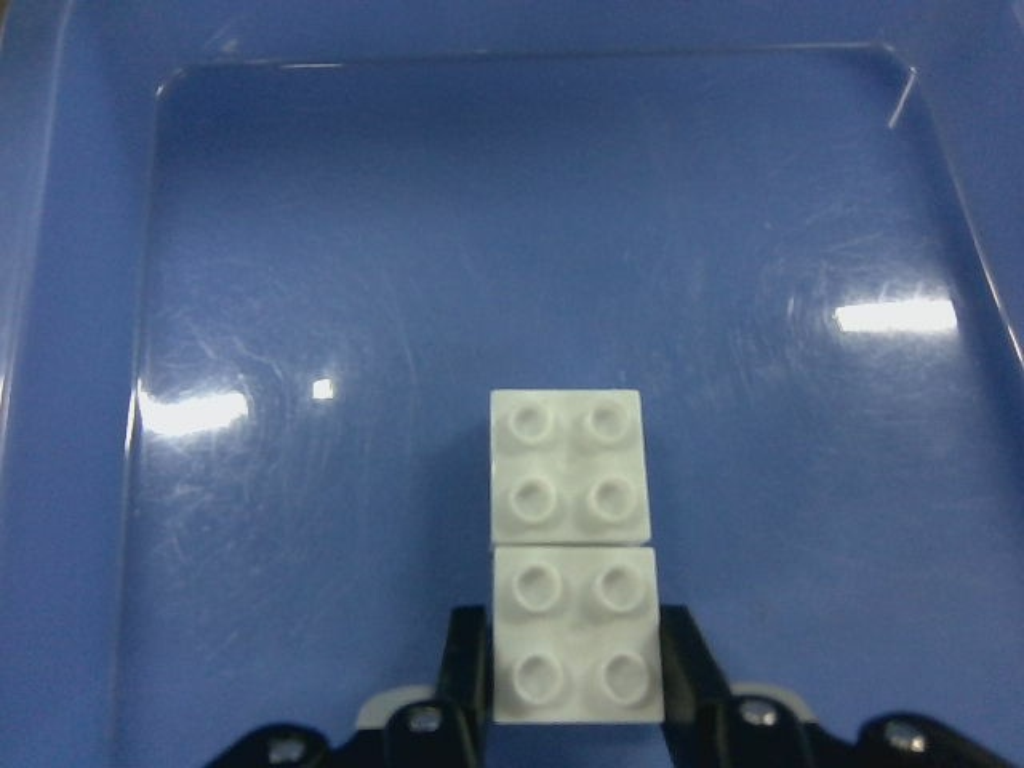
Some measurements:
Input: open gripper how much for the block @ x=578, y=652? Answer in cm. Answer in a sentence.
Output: The true width of the block @ x=578, y=652 is 3.1cm.
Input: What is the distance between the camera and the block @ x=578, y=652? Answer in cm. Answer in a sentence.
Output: The distance from the camera to the block @ x=578, y=652 is 14.0cm.
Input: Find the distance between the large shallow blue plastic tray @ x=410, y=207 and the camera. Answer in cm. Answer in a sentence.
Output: The large shallow blue plastic tray @ x=410, y=207 appears at a camera distance of 19.4cm.
